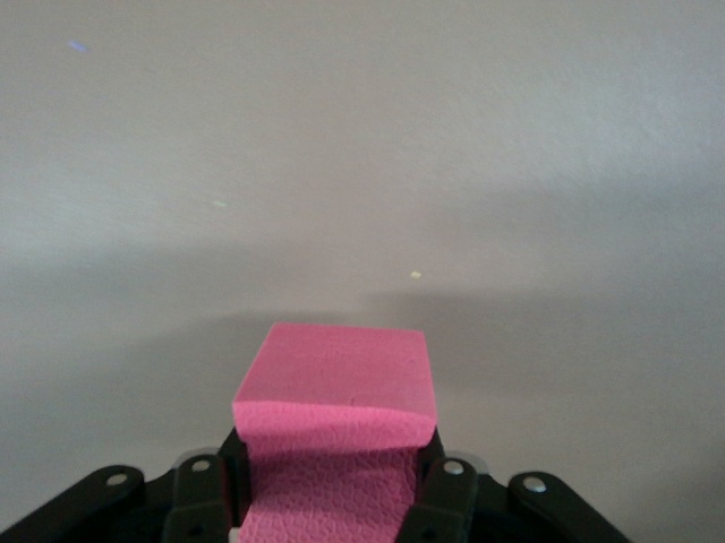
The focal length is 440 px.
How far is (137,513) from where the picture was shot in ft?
0.339

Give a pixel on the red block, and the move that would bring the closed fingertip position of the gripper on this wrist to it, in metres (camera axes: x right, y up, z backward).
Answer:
(337, 436), offset (0.002, 0.014, 0.033)

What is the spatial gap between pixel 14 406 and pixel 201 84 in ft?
0.747

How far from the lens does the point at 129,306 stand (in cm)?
26.1

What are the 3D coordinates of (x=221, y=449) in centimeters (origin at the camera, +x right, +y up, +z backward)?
(-4.2, -5.0, -12.6)

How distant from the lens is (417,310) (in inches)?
10.44

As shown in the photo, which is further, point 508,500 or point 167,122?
point 167,122

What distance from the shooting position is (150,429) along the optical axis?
274 millimetres

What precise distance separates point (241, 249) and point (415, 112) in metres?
0.127

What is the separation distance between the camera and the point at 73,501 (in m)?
0.098

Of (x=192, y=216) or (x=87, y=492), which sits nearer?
(x=87, y=492)

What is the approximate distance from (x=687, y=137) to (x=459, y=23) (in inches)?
5.82

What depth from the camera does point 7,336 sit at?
0.863 feet

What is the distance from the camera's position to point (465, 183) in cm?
25.4

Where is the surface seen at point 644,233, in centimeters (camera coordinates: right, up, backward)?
(16.6, 2.6, -26.1)

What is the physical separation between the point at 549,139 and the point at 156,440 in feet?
0.986

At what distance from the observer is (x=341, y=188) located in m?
0.253
